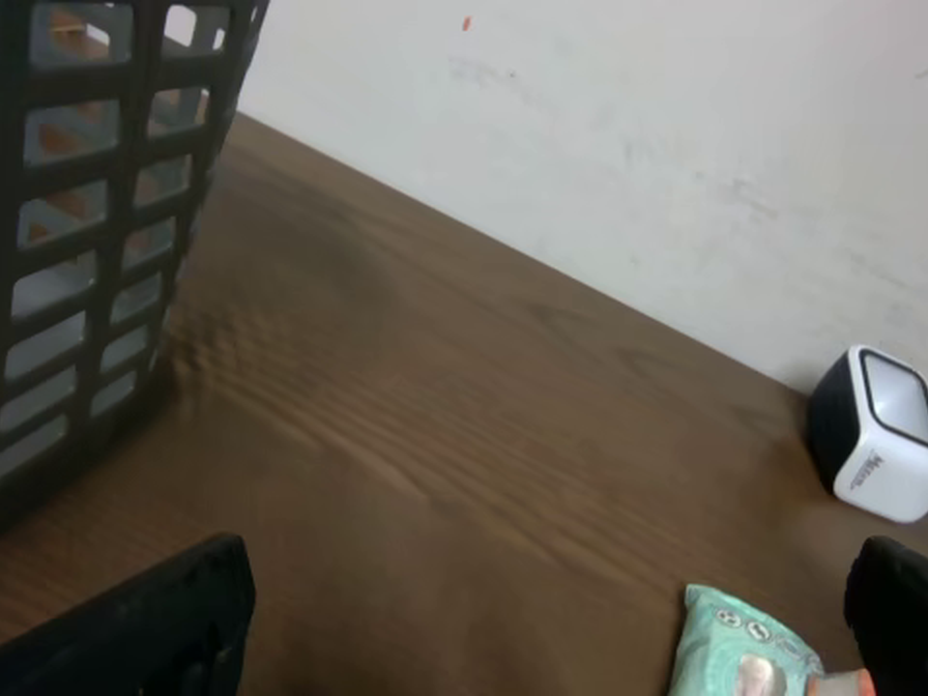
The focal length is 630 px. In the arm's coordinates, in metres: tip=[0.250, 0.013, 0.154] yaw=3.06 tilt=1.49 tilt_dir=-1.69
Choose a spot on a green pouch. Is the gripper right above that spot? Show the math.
Green pouch: pixel (745, 658)
Spot straight below the gripper: below the picture
Gap right in the picture ≈ 0.163 m
Gap up in the picture ≈ 0.106 m
Picture right, in the arm's axes = (cos(yaw), sin(yaw)) = (cos(3.06), sin(3.06)) = (-0.997, 0.082)
Picture up, in the arm's axes = (-sin(yaw), cos(yaw)) = (-0.082, -0.997)
Move = gap right × picture right + gap up × picture up = 0.163 × (-0.997, 0.082) + 0.106 × (-0.082, -0.997) = (-0.171, -0.092) m
Target = tip + move = (0.250, 0.013) + (-0.171, -0.092) = (0.079, -0.079) m
Distance to move = √((-0.171)² + (-0.092)²) = 0.194 m
Lined up (within 0.02 m)? 0.194 ≥ 0.02, so no
